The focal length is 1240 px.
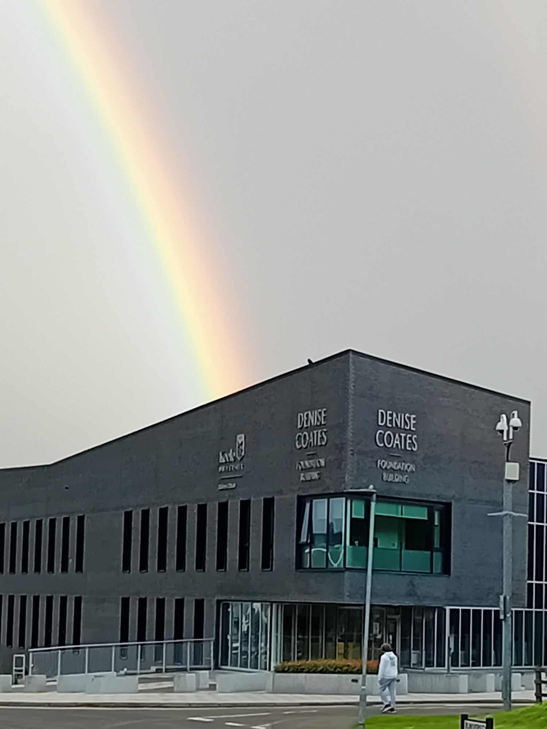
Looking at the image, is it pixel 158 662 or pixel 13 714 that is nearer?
pixel 13 714

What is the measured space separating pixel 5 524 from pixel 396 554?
35.2m

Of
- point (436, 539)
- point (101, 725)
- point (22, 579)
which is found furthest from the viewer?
point (22, 579)

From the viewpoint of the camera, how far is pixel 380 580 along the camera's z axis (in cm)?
4734

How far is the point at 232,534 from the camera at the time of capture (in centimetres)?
5356

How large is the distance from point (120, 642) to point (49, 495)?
13.1 meters

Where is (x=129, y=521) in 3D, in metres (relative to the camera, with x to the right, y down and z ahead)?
(-7.25, 7.91, 62.56)

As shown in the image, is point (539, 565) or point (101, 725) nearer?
point (101, 725)

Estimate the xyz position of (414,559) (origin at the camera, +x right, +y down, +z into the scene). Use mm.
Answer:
(5535, 7649, 48750)

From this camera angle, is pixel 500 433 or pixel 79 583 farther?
pixel 79 583

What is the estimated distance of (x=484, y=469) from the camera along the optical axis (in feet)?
169

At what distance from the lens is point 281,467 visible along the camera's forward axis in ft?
166

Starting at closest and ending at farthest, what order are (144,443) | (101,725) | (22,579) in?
(101,725) < (144,443) < (22,579)

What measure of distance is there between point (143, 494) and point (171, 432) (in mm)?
4143

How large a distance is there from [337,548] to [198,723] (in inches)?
673

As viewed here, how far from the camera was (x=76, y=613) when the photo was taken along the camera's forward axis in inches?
2625

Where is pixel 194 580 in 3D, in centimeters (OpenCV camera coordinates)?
(-354, 972, 5600)

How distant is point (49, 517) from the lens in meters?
71.4

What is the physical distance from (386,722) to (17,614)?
4760 cm

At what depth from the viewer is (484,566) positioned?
50656mm

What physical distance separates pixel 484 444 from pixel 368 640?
31.0ft

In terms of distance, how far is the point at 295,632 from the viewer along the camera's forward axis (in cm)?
4941

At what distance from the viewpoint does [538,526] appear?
182 feet
